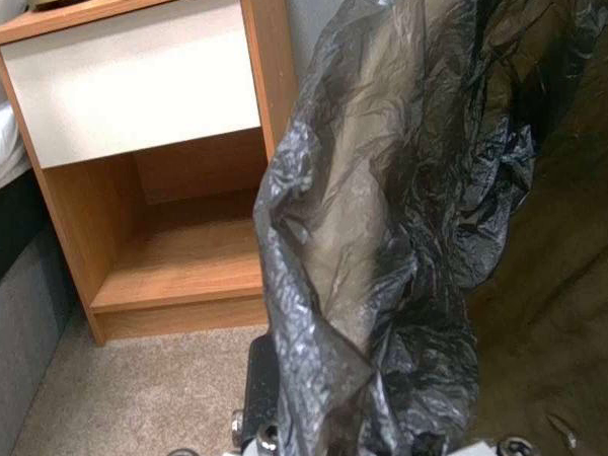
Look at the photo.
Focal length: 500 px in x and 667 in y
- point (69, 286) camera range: 34.8 in
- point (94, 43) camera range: 25.2 in
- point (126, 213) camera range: 37.0 in
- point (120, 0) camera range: 24.2 in
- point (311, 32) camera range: 35.7 in
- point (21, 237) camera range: 29.4 in
